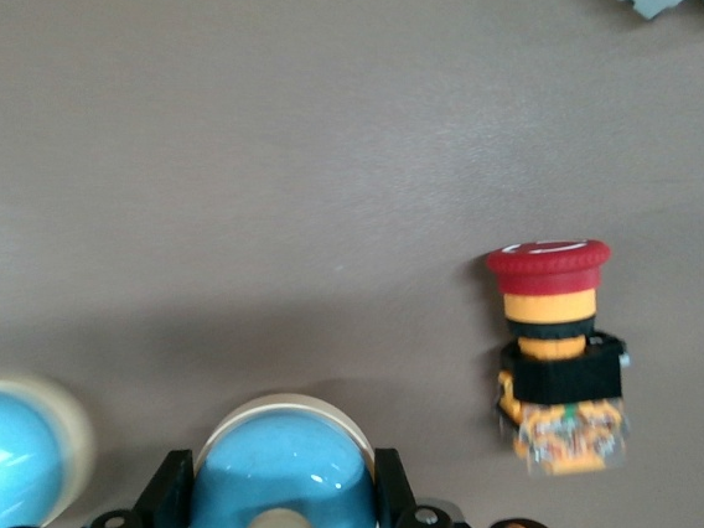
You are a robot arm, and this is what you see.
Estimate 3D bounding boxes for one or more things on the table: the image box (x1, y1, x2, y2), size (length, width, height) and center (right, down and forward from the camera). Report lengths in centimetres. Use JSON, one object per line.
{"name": "red emergency stop button", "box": [487, 239, 611, 296], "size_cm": [3.4, 1.7, 3.6], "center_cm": [6.3, 0.1, 17.0]}

